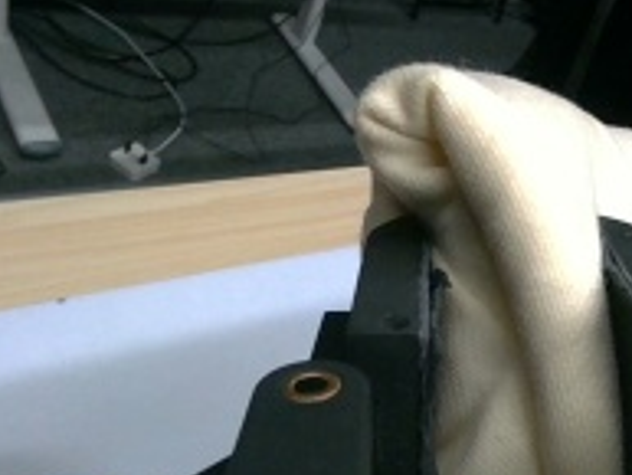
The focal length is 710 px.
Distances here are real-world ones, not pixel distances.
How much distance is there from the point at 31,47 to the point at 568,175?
175.5 centimetres

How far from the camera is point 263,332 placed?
0.427 m

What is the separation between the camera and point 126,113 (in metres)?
1.612

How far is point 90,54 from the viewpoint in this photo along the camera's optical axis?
1.714 meters

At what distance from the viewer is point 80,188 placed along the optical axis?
1.418 metres

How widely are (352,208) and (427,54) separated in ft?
5.898

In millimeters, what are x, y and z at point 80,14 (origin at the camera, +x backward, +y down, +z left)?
(-1810, -532, 548)

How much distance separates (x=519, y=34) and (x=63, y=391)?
252.2 cm

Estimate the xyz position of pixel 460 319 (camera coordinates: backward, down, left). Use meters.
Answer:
(-0.093, 0.011, -0.019)

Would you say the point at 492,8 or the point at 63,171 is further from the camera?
the point at 492,8

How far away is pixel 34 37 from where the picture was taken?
66.90 inches

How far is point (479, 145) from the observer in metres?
0.090

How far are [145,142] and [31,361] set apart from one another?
1.227 metres

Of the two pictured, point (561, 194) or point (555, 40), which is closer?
point (561, 194)

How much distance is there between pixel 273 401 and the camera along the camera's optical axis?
69mm

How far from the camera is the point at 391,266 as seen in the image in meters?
0.091

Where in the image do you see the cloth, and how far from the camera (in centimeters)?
[522, 329], 8.6 centimeters

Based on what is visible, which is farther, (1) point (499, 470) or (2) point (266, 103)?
(2) point (266, 103)
